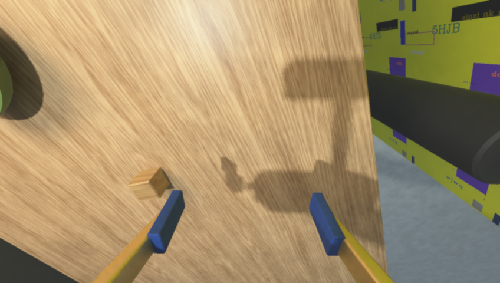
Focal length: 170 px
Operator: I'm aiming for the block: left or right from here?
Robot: Left.
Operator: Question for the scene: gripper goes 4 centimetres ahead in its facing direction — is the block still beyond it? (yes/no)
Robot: Yes.
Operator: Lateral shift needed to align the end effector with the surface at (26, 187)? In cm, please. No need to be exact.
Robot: 32 centimetres to the left.
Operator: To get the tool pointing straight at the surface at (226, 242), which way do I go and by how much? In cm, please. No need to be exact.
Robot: 4 centimetres to the left / 18 centimetres down.
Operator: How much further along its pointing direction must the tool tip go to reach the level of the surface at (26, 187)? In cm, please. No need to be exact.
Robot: 9 centimetres.
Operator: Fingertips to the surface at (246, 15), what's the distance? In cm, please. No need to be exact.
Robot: 15 centimetres.
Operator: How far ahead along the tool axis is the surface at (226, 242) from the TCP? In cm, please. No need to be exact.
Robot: 9 centimetres.
